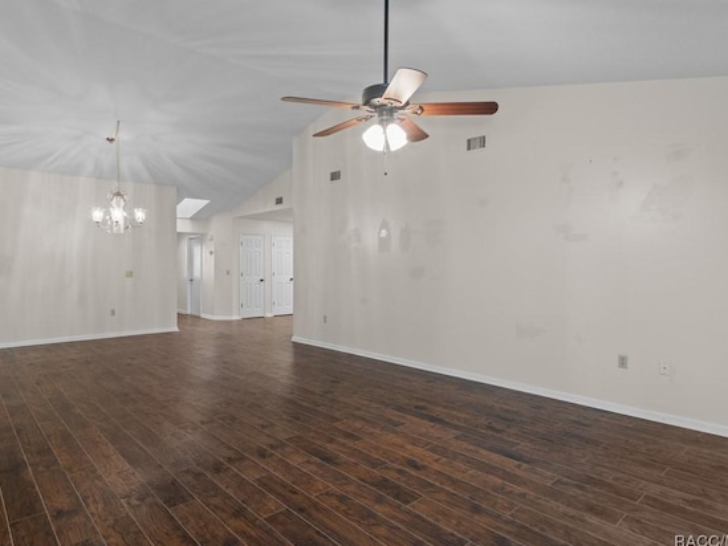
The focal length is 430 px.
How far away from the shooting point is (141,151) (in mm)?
6493

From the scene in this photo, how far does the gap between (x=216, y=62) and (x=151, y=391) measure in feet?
11.2

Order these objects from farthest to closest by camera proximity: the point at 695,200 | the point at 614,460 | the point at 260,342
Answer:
the point at 260,342
the point at 695,200
the point at 614,460

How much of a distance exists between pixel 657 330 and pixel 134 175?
7931 mm

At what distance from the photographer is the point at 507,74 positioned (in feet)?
13.8

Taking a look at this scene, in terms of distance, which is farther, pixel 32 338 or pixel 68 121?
pixel 32 338

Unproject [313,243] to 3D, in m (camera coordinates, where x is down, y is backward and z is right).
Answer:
(-0.48, -6.89, -0.82)

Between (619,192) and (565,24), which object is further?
(619,192)

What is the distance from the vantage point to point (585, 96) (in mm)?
4087

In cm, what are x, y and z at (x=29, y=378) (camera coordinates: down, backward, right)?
(122, -480, -385)

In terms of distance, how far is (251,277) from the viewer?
10.5 m

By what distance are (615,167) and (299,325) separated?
502 cm

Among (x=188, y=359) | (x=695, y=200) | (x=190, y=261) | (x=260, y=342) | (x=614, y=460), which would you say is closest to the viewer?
(x=614, y=460)

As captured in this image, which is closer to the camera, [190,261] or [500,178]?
[500,178]

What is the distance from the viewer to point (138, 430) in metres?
3.31

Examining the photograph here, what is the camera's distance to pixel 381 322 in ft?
19.4

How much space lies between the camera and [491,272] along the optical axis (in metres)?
4.75

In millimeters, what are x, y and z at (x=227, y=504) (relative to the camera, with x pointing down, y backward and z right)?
(1255, -2293, -742)

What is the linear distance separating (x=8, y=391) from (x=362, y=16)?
4.94 meters

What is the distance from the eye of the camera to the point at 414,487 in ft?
8.25

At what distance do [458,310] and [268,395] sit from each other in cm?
233

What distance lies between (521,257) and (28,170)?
24.6ft

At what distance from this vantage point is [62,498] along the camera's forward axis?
7.55ft
